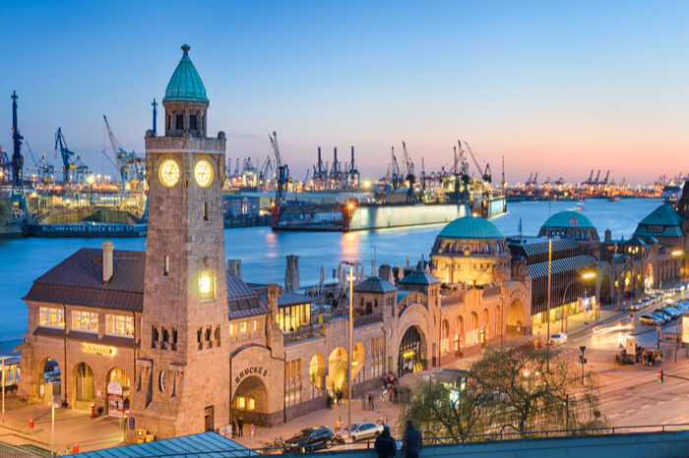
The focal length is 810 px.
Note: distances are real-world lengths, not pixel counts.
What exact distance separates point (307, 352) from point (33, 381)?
17.8 m

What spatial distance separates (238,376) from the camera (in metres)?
48.0

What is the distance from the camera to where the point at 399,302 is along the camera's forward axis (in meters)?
62.8

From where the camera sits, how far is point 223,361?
4691 cm

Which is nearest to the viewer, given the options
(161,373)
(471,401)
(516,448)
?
(516,448)

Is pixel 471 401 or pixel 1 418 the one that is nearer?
pixel 471 401

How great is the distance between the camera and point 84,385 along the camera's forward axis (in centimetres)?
5188

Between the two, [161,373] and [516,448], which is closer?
[516,448]

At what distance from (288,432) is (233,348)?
19.6 ft

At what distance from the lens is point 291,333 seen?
52406 mm

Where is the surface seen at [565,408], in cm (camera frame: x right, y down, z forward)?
(1055, 857, 3881)

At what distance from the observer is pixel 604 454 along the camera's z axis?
92.2 feet

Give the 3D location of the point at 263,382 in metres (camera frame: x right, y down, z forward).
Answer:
(-4.94, 9.38, 49.50)

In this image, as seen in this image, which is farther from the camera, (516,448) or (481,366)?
(481,366)

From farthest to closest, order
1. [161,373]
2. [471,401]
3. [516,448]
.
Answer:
[161,373], [471,401], [516,448]

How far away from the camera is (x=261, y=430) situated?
48.8 metres

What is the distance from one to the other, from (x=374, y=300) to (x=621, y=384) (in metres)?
20.0

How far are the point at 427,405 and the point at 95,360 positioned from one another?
2282 centimetres

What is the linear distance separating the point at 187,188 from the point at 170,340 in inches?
339

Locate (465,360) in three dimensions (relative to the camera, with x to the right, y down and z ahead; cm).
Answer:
(1056, 1151, 7125)

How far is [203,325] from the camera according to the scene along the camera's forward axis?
45750mm

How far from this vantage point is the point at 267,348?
4991 centimetres

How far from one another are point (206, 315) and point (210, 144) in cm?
968
